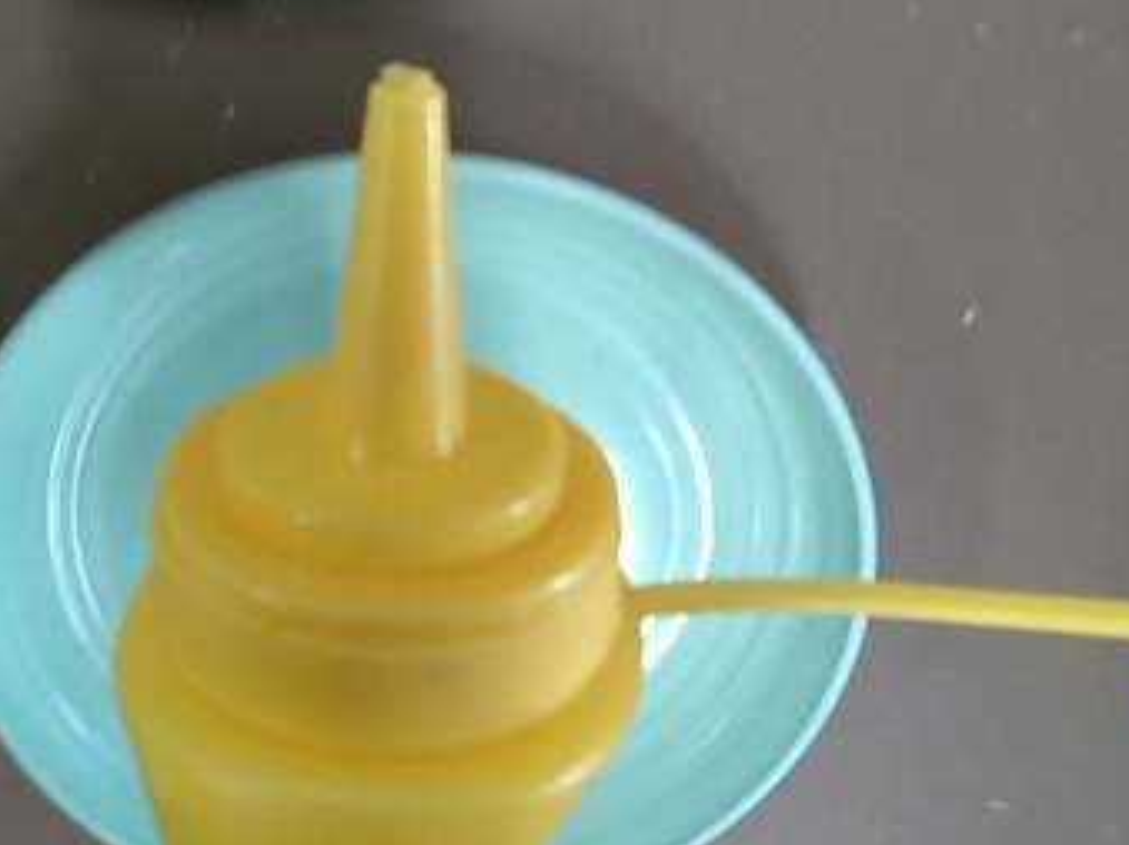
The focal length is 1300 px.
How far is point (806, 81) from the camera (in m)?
0.260
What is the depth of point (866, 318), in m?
0.283
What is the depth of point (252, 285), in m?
0.261
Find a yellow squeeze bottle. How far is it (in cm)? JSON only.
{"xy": [382, 629], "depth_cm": 9.2}
